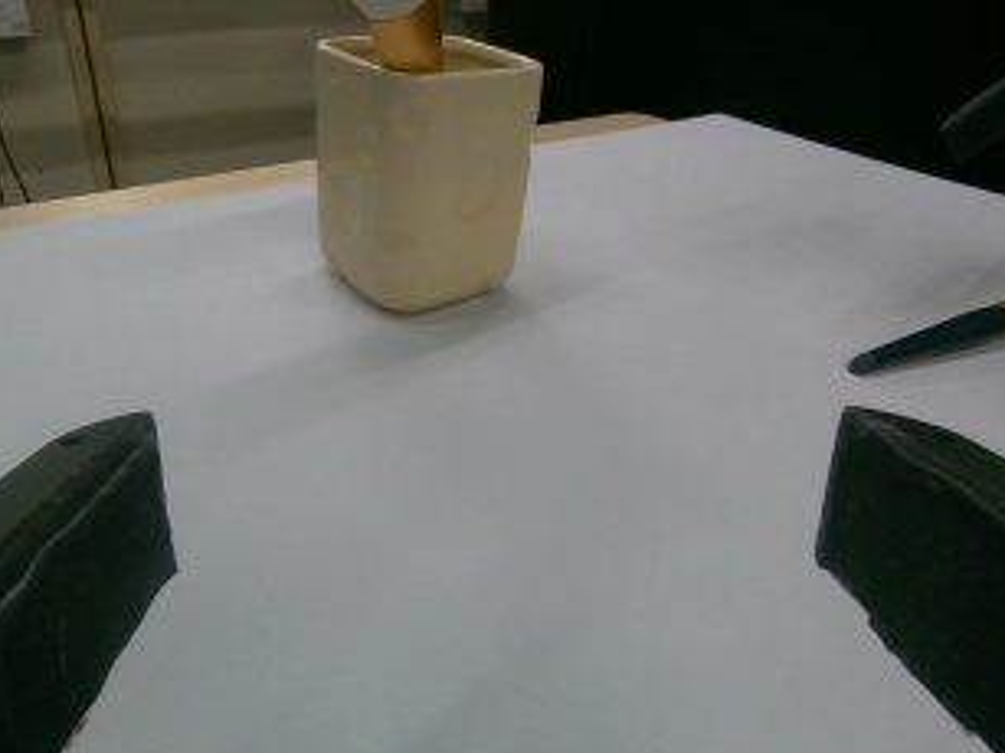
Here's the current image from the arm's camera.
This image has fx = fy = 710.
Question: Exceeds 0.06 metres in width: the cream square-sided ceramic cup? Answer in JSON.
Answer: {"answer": true}

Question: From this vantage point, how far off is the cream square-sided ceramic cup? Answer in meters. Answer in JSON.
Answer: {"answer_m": 0.284}

